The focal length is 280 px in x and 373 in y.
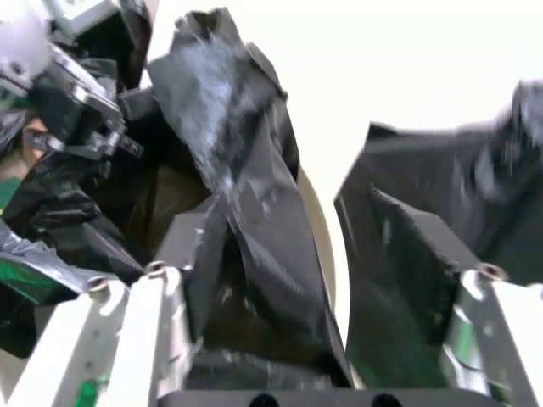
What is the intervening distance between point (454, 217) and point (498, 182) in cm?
5.7

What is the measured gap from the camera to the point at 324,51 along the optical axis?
0.48 meters

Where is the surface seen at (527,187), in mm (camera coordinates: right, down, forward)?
(311, -15, 324)

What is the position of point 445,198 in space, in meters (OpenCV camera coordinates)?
(0.242, -0.006, 0.370)

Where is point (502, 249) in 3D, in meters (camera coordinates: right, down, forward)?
(0.292, 0.042, 0.336)

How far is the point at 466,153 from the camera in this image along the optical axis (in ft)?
1.18

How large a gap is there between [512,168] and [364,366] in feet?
0.98

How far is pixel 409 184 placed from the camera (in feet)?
1.28

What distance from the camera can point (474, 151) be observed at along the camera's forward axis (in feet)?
1.16

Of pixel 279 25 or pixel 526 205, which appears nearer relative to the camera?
pixel 526 205

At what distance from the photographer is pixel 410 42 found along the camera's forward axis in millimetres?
407

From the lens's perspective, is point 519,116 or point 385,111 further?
point 385,111

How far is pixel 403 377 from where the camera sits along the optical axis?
0.41 m

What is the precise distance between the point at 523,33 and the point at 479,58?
4.4 cm

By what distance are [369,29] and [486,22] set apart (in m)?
0.15

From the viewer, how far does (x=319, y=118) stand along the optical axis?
49.6 centimetres

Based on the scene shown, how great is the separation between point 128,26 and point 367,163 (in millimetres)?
785

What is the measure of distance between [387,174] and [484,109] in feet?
0.45

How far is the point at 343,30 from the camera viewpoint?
0.46m

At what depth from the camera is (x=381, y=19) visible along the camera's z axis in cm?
42.7
